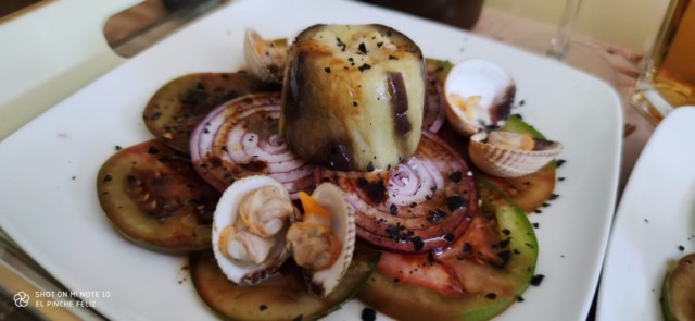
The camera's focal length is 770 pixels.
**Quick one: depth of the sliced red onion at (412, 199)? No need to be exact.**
318 mm

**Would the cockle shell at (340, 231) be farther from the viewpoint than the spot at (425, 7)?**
no

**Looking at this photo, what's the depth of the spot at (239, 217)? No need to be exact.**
289 mm

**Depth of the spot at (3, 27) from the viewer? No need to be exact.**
363 mm

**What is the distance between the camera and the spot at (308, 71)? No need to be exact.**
317 mm

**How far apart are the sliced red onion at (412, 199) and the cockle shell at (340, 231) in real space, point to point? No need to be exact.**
48 mm

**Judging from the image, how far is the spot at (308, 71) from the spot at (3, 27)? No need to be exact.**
157 mm

